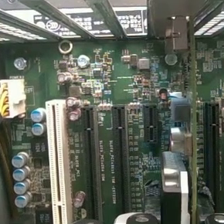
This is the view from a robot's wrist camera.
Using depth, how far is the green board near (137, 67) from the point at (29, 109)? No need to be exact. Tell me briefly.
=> 8 centimeters
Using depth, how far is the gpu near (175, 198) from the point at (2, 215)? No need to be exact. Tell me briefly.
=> 14 centimeters
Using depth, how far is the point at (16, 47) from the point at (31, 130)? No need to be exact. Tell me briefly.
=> 6 centimeters
